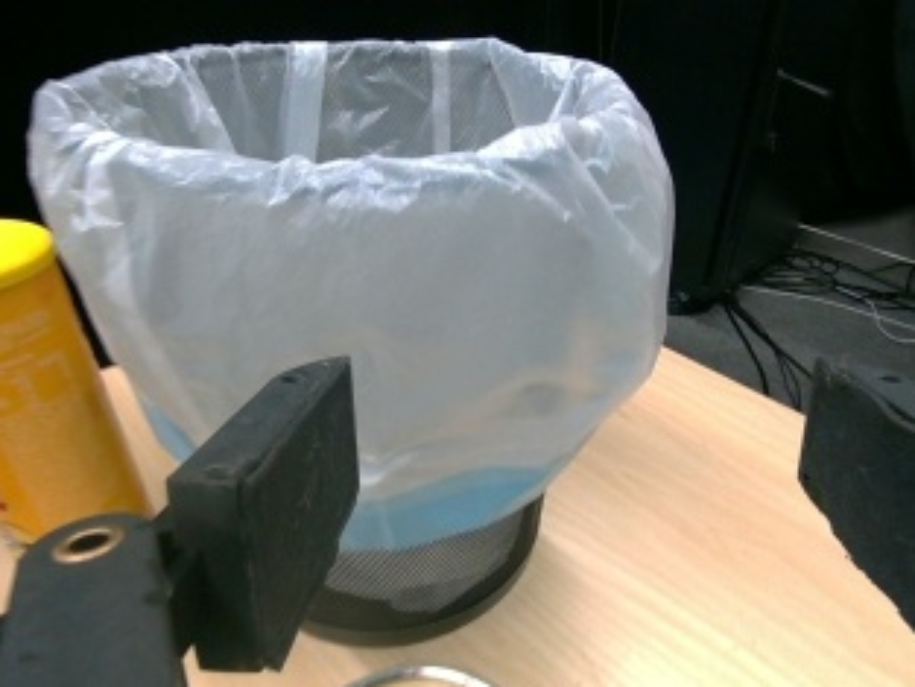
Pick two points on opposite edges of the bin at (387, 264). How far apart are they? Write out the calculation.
Real span ≈ 33.6 cm
Opposite edges: (349, 41), (359, 637)
Span in the image = √((359 - 349)² + (637 - 41)²) = 596 px
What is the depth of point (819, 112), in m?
1.802
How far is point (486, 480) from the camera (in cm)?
24.1
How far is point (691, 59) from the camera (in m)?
1.535
